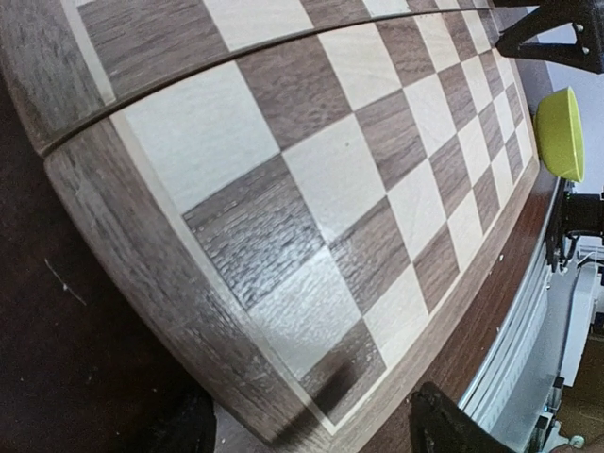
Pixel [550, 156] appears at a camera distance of 270 mm.
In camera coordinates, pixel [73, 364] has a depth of 72 mm.
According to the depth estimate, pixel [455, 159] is 132 mm from the camera.
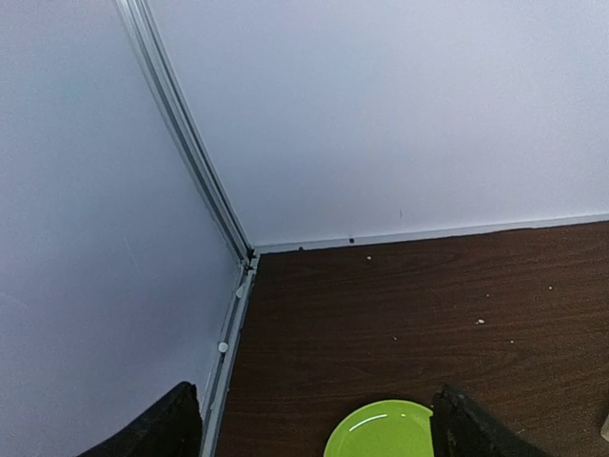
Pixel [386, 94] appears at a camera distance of 403 mm.
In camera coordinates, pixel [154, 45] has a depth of 357 mm.
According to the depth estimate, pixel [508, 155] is 433 mm from the camera.
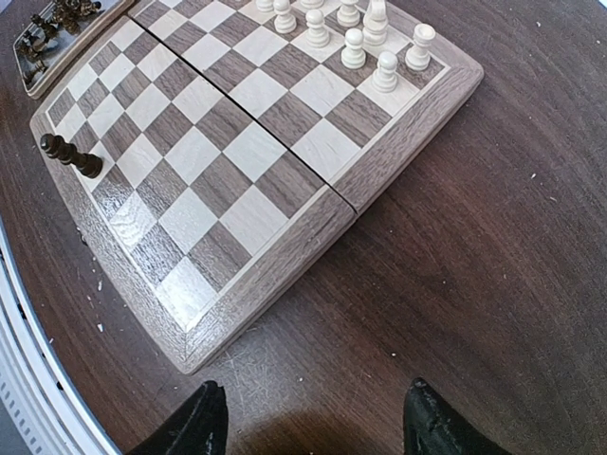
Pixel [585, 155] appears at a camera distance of 191 mm.
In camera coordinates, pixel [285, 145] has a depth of 187 mm.
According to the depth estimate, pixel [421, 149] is 193 mm from the camera.
